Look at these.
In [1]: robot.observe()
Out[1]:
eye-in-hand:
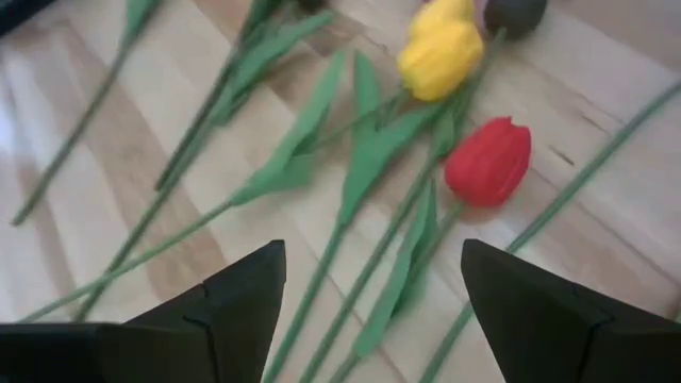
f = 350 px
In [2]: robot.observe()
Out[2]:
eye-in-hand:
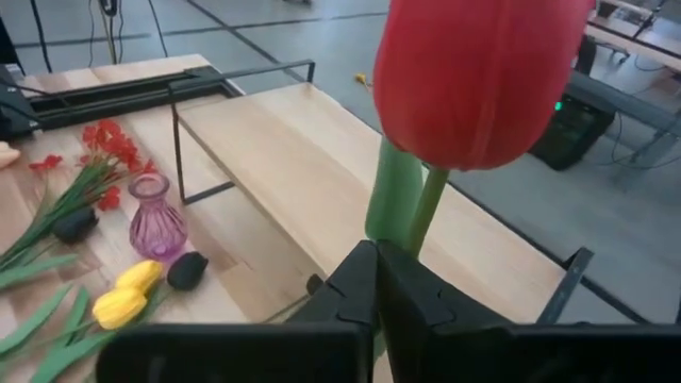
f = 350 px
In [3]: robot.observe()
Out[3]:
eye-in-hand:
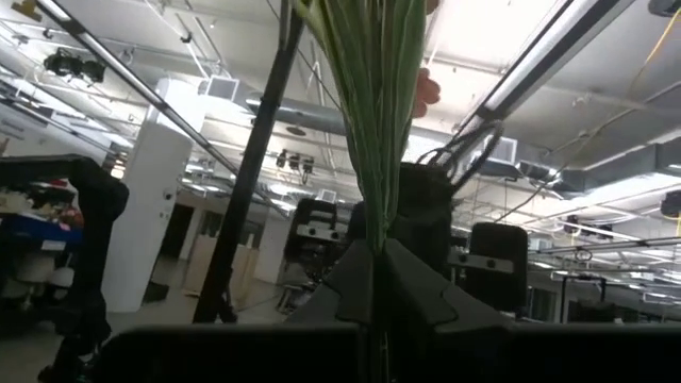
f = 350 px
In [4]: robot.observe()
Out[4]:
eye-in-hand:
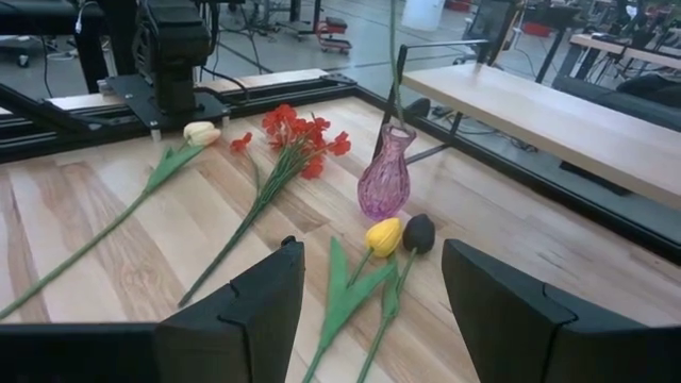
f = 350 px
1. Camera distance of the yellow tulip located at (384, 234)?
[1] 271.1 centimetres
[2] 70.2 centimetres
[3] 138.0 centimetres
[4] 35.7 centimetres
[4] 35.7 centimetres
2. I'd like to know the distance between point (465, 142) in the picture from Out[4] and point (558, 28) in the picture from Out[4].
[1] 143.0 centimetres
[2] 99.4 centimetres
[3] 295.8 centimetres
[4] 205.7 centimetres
[3] 295.8 centimetres
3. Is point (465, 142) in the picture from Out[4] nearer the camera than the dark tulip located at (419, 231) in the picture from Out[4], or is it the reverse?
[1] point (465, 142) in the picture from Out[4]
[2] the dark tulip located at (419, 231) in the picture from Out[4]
[2] the dark tulip located at (419, 231) in the picture from Out[4]
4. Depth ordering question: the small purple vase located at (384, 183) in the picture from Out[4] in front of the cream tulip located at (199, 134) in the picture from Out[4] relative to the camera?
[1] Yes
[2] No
[1] Yes
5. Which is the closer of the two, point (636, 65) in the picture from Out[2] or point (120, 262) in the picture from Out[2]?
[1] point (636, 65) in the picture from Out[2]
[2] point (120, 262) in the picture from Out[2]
[2] point (120, 262) in the picture from Out[2]
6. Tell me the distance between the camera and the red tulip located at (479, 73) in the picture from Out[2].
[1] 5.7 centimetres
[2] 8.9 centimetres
[2] 8.9 centimetres
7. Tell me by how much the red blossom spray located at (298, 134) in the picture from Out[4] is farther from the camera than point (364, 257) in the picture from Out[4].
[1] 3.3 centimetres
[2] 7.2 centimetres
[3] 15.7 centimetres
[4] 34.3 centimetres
[3] 15.7 centimetres
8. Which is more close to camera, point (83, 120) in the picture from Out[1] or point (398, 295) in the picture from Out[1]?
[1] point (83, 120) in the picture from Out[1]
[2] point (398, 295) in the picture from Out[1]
[2] point (398, 295) in the picture from Out[1]
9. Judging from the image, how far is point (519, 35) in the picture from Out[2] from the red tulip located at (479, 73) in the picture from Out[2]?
1.2 centimetres
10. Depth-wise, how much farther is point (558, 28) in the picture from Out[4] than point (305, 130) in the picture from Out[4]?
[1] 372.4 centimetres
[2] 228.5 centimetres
[2] 228.5 centimetres
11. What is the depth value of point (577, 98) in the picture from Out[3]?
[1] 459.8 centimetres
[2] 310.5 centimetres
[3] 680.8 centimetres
[2] 310.5 centimetres
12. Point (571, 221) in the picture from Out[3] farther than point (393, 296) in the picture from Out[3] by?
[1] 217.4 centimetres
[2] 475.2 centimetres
[2] 475.2 centimetres
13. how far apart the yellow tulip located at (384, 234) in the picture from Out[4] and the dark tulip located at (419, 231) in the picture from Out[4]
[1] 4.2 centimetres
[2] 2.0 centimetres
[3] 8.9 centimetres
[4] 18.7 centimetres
[1] 4.2 centimetres
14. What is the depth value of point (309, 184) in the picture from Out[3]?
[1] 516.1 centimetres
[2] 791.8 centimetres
[1] 516.1 centimetres
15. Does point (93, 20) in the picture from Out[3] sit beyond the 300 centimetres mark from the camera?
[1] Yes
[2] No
[1] Yes
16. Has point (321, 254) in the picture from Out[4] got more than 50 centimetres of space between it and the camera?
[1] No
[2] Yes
[1] No
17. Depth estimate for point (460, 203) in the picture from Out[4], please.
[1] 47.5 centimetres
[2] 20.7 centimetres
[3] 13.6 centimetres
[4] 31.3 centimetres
[1] 47.5 centimetres
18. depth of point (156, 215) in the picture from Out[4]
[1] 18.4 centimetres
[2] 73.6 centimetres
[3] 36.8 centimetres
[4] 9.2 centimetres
[3] 36.8 centimetres
